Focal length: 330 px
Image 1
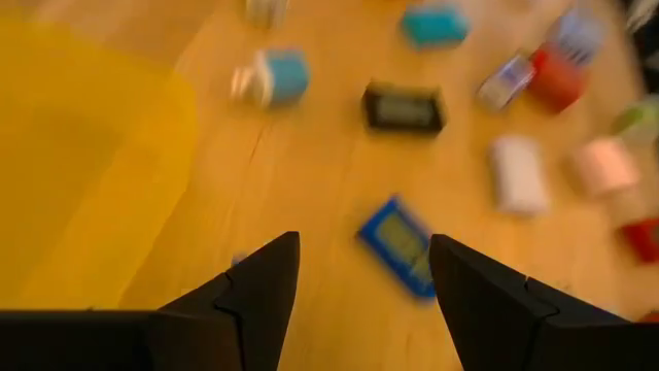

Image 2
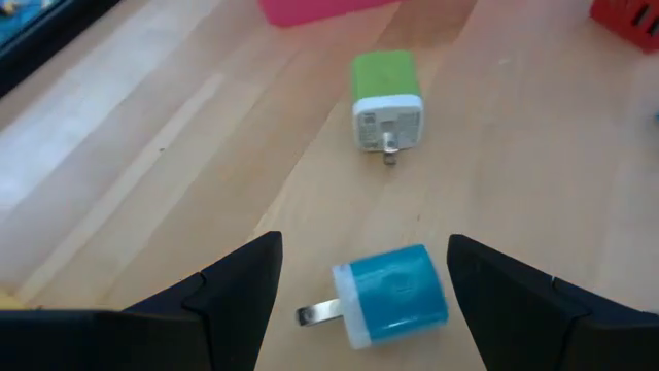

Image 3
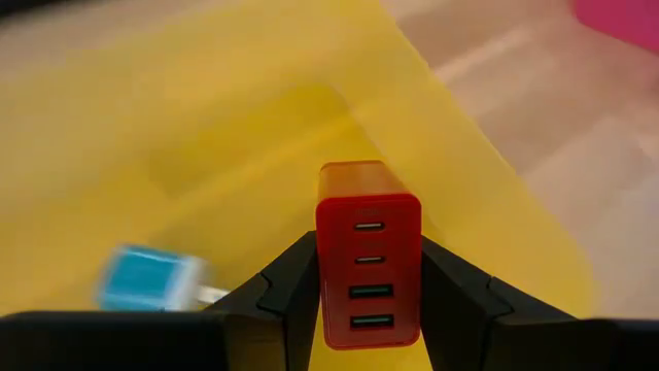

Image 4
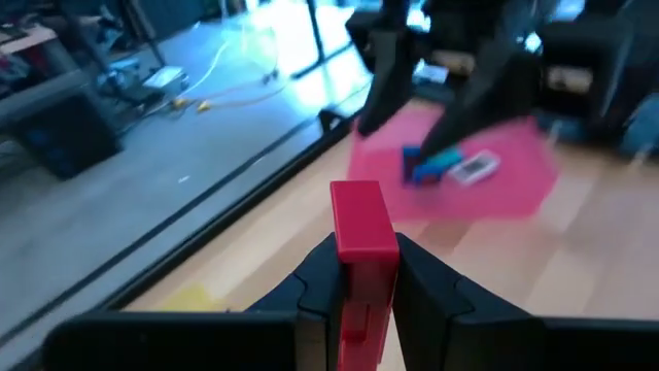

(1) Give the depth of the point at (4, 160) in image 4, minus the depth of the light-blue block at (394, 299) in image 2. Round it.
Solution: 90 in
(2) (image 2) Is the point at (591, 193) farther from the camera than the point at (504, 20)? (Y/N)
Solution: N
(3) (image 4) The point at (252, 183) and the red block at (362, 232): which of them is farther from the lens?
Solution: the point at (252, 183)
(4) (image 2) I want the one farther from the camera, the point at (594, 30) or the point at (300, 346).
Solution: the point at (594, 30)
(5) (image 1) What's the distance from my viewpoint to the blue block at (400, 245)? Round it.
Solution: 8 in
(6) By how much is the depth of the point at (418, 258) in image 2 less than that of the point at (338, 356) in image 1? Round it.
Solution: 3 in
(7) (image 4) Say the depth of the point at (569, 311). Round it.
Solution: 13 in
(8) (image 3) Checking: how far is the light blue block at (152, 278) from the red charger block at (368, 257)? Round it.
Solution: 4 in
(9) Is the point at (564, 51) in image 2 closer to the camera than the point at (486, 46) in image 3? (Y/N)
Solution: Y
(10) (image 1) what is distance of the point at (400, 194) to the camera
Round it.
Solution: 9 in
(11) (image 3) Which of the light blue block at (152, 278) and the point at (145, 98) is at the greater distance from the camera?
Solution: the point at (145, 98)
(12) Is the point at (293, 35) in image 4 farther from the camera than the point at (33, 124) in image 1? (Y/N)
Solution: Y
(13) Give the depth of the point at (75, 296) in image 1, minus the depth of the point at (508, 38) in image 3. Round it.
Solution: -4 in
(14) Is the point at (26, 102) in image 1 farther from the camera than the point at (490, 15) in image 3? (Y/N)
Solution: N
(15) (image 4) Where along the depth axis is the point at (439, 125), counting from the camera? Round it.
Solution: 8 in
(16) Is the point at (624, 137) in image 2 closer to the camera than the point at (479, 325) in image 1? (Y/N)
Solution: N
